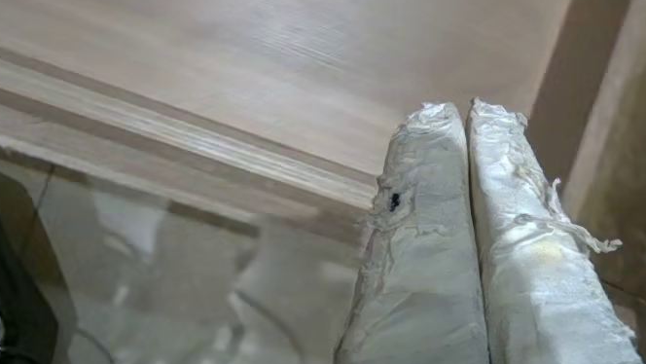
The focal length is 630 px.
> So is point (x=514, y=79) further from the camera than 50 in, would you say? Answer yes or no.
No
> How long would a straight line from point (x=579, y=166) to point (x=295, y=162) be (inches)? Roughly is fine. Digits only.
8
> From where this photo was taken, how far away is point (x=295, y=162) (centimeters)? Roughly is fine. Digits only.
50
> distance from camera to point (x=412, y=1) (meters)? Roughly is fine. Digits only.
0.53
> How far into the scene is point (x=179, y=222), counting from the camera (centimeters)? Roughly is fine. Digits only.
79
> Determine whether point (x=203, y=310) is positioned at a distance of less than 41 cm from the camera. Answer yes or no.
No
